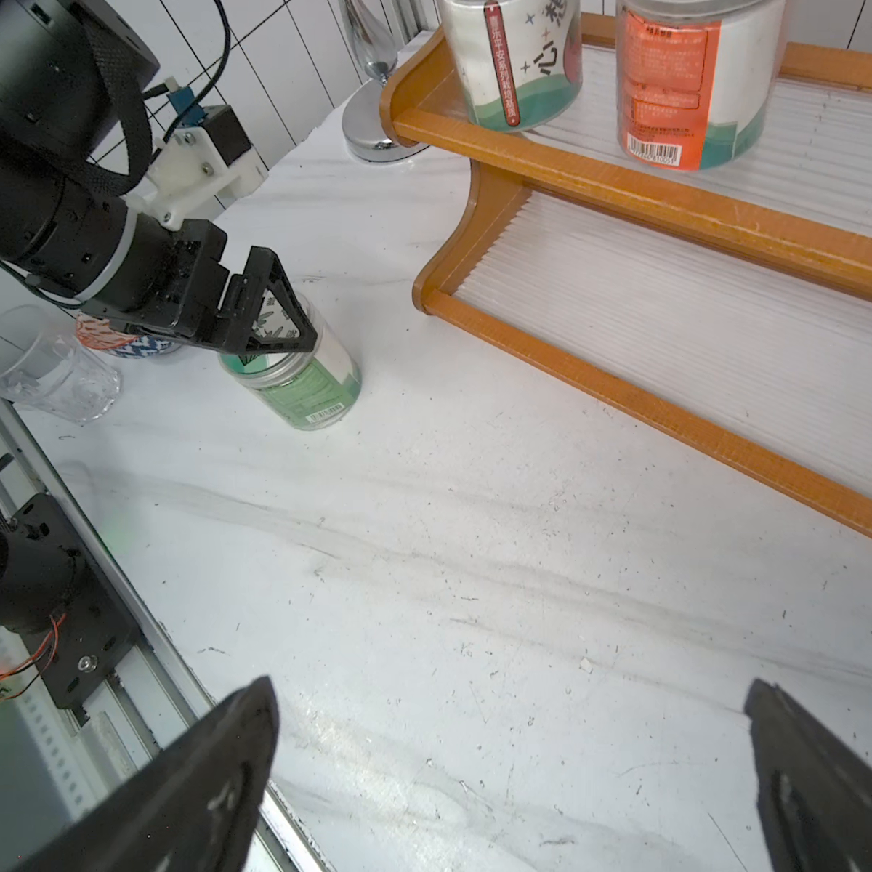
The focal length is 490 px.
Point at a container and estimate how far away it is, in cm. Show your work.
Location: (699, 52)
Edges: (618, 85), (772, 85)
Size in the image = 772 - 618 = 154 px
True size ~ 7.5 cm
Depth = focal length * true size / size in the image = 490 * 7.5 / 154 = 23.9 cm
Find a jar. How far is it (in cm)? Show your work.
Location: (307, 386)
Edges: (262, 400), (339, 341)
Size in the image = sqrt((339 - 262)**2 + (400 - 341)**2) = 97 px
True size ~ 7.5 cm
Depth = focal length * true size / size in the image = 490 * 7.5 / 97 = 37.9 cm
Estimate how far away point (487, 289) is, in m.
0.471
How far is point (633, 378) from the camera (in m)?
0.398
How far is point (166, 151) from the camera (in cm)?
26.2
